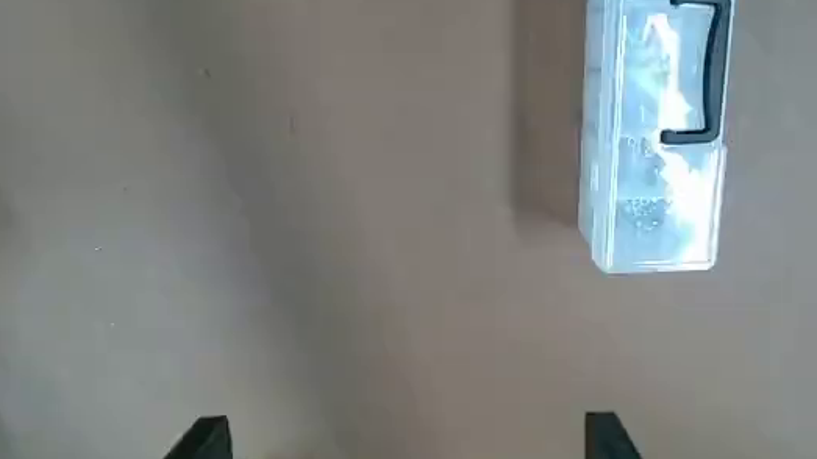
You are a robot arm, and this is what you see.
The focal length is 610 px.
Looking through the wrist camera, the vertical separation between the gripper's forward line and the black handle is 12.5 cm up.
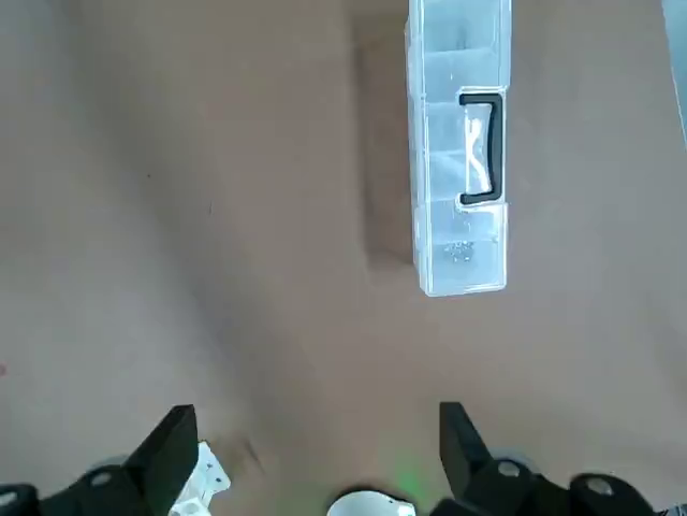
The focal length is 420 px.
Looking through the wrist camera, the vertical separation between the gripper's forward line and the black handle is 15.6 cm up.
